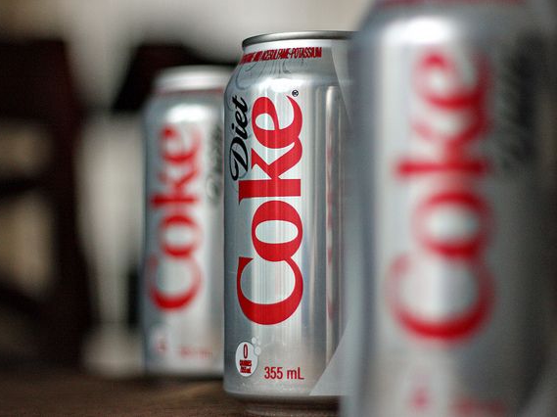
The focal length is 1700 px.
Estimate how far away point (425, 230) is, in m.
0.47
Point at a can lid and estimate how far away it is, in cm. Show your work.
Position in the image: (298, 36)
Edge pixels: (242, 41), (351, 33)
Apparent size = sqrt((351 - 242)^2 + (41 - 33)^2) = 109 px
Physical size: about 3.7 cm
Distance = focal length * physical size / apparent size = 1700 * 3.7 / 109 = 57.7 cm
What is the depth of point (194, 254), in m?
0.69
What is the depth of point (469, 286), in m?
0.47
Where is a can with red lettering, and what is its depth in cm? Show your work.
Position in the image: (184, 222)
Edge pixels: (181, 372), (187, 67)
Apparent size = sqrt((187 - 181)^2 + (372 - 67)^2) = 305 px
Physical size: about 12.4 cm
Distance = focal length * physical size / apparent size = 1700 * 12.4 / 305 = 69.1 cm
